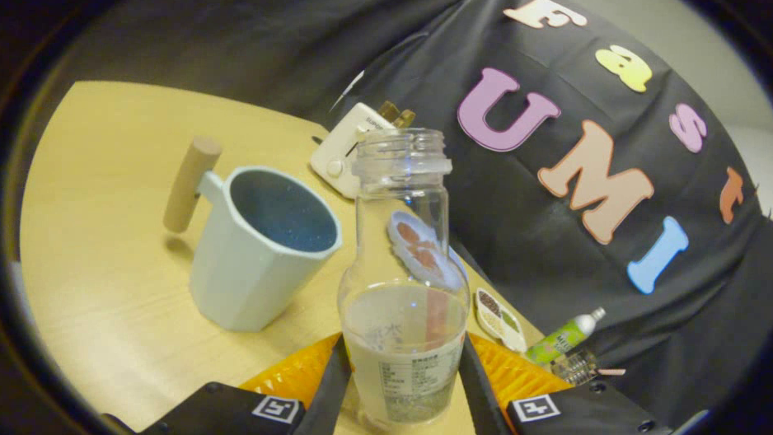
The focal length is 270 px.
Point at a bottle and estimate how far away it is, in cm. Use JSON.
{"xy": [402, 287], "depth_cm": 10.4}
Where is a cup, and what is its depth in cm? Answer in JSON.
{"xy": [285, 250], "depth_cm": 13.3}
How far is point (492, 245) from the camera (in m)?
0.85
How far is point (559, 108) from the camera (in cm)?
73.2
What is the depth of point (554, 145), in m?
0.75
